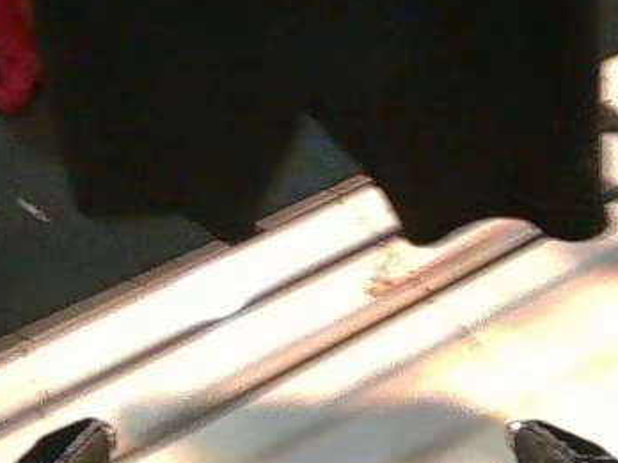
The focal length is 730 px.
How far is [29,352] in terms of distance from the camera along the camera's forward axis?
3.087 feet

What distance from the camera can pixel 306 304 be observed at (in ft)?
3.105

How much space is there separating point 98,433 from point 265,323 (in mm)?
829

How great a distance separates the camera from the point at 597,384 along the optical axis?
851 millimetres

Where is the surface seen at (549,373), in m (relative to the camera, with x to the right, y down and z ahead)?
(0.285, 0.169, 0.863)

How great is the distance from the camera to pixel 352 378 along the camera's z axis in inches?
34.67

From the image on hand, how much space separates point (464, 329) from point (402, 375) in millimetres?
100

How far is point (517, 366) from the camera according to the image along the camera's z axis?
873mm

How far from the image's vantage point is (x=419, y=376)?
876 millimetres

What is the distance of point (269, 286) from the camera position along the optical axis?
3.167 ft

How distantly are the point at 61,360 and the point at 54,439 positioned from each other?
88.3 cm

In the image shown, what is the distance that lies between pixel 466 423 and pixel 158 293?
0.437 m

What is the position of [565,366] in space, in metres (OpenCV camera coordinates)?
(0.305, 0.161, 0.867)

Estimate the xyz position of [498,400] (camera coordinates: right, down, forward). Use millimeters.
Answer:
(222, 199, 852)

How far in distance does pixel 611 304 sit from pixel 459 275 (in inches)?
7.39

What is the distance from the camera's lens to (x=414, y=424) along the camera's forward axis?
2.770 feet

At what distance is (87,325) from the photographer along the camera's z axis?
96.0cm
